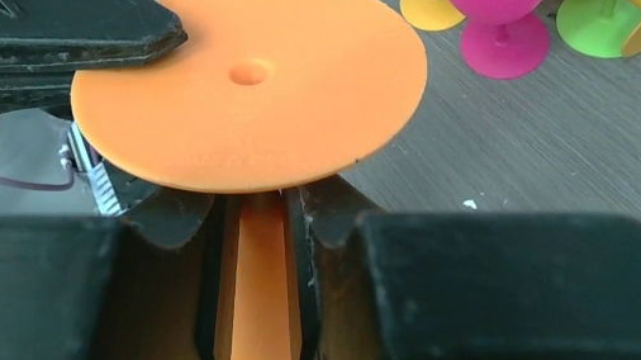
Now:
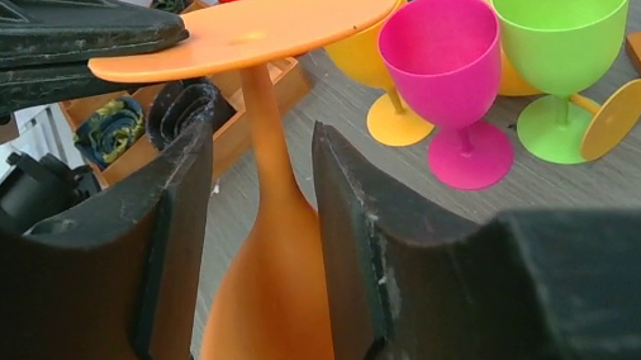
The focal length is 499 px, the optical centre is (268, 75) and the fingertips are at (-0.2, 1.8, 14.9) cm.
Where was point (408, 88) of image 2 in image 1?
out of view
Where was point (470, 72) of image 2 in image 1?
out of view
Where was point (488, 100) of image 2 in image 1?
[534, 2]
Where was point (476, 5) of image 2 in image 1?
out of view
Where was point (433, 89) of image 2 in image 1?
out of view
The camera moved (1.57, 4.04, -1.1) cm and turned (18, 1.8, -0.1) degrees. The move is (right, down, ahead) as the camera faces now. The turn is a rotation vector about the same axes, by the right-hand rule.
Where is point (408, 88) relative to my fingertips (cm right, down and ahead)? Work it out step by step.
In image 1: out of view, so can't triangulate
Estimated depth ≈ 35.5 cm
Right of the camera = (x - centre x) · depth / focal length = (408 - 268) · 35.5 / 499 = 10.0 cm
Down from the camera = (y - centre y) · depth / focal length = (88 - 75) · 35.5 / 499 = 0.9 cm
Offset = (right, down, depth) - fingertips = (10.0, 0.9, 35.5) - (-0.2, 1.8, 14.9) = (10.2, -0.9, 20.6) cm
Would closing now pinch that exact spot? no
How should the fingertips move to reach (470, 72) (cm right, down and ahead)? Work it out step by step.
In image 1: out of view, so can't triangulate
Estimated depth ≈ 32.7 cm
Right of the camera ≈ 13.4 cm
Down from the camera ≈ -0.2 cm
Offset = (right, down, depth) - fingertips = (13.4, -0.2, 32.7) - (-0.2, 1.8, 14.9) = (13.6, -2.0, 17.8) cm
Would closing now pinch that exact spot? no
